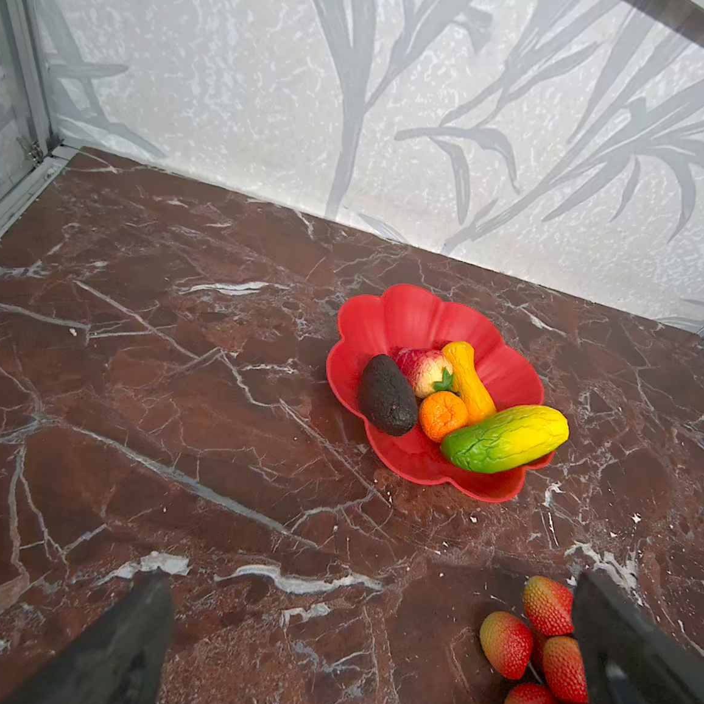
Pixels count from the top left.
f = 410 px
the avocado span across (millimeters): 51
camera-nearest of the avocado and the fruit bowl: avocado
the avocado overall length (millimeters): 74
